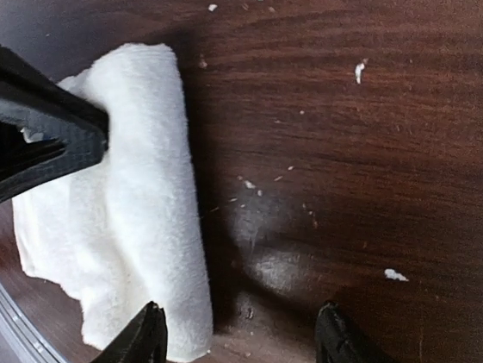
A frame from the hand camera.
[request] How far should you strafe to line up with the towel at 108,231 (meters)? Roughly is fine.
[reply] left by 0.06 m
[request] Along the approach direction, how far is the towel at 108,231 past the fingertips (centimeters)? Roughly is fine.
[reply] approx. 3 cm
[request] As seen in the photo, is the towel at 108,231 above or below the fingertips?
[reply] above
